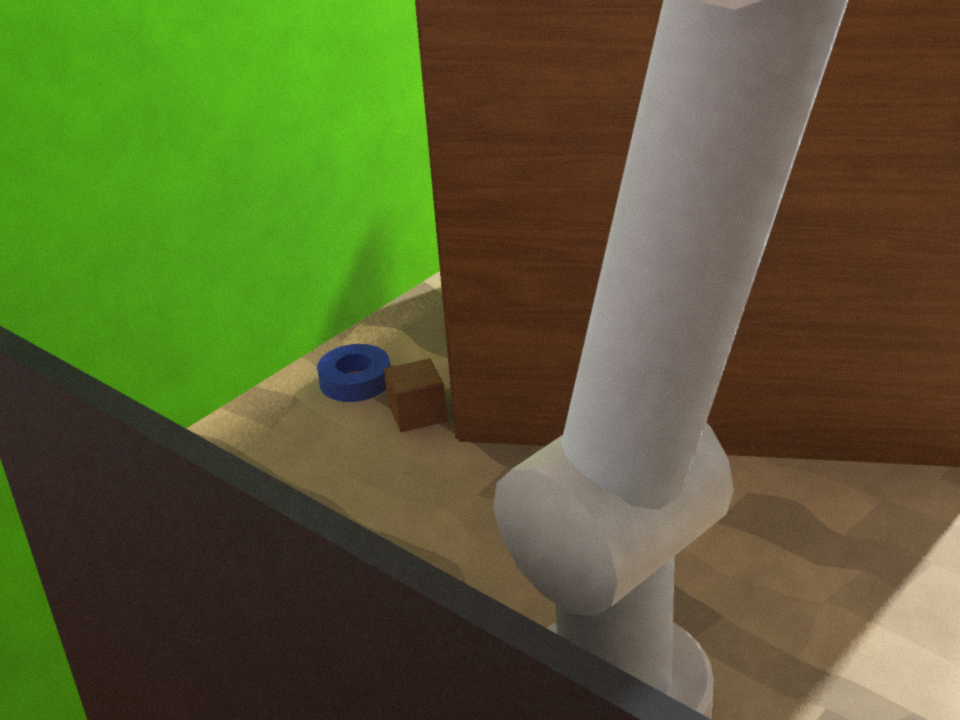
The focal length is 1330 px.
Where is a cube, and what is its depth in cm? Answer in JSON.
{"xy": [415, 395], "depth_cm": 111.4}
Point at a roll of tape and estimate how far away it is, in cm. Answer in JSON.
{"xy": [355, 382], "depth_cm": 116.5}
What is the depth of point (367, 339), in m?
1.257
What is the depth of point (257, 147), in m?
1.463
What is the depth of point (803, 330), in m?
1.002
